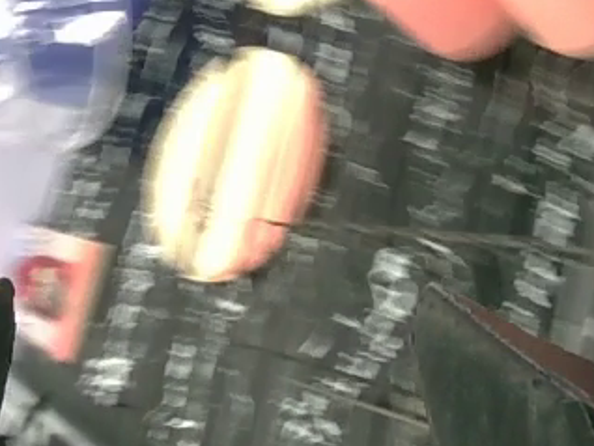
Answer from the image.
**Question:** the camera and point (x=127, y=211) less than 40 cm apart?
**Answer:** nope

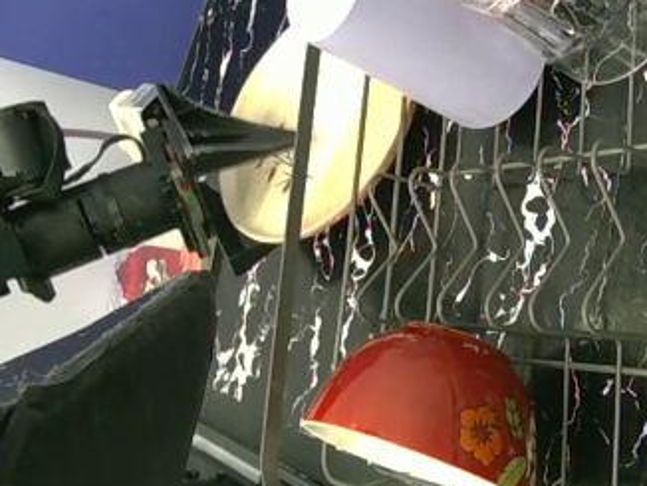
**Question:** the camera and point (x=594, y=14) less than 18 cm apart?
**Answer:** nope

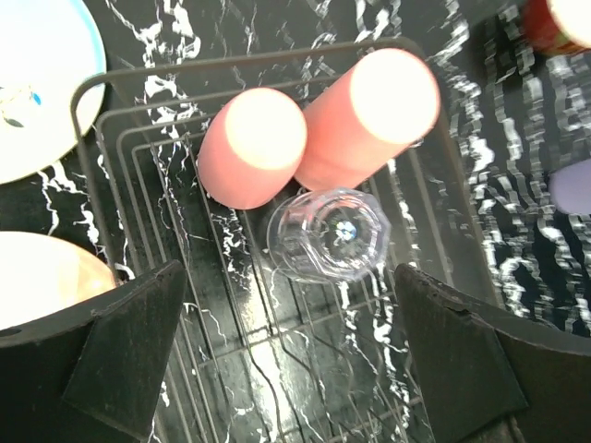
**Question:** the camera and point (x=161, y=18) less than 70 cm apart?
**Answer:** yep

